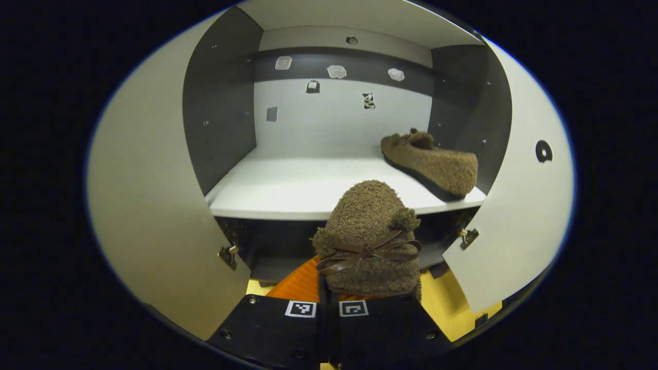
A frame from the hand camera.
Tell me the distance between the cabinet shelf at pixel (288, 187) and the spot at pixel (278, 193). around 0.019 metres
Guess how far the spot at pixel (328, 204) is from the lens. around 0.198 metres
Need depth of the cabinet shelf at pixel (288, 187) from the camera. around 0.229 metres
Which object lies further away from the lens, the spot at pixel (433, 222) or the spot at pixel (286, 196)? the spot at pixel (433, 222)
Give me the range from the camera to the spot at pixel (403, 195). around 0.220 metres
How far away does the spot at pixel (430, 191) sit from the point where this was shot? around 0.224 metres
